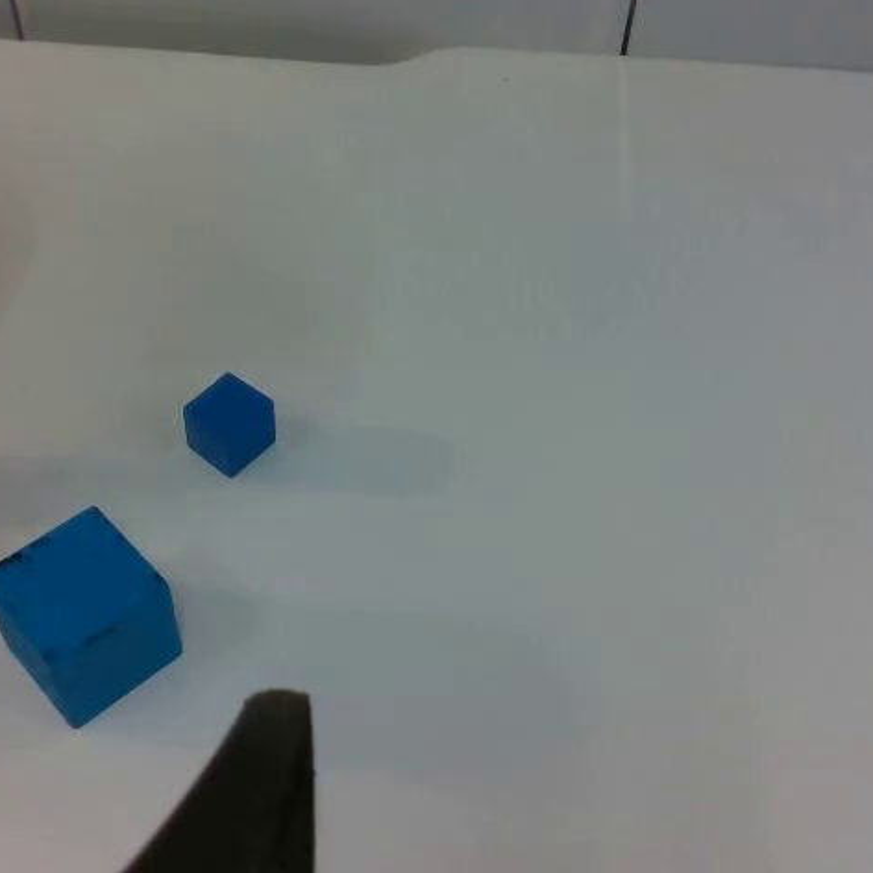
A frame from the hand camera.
the small blue cube @ column 230, row 415 width (real) (cm): 4.0
depth at the big blue block @ column 82, row 609 (cm): 39.5
the small blue cube @ column 230, row 415 camera depth (cm): 48.4
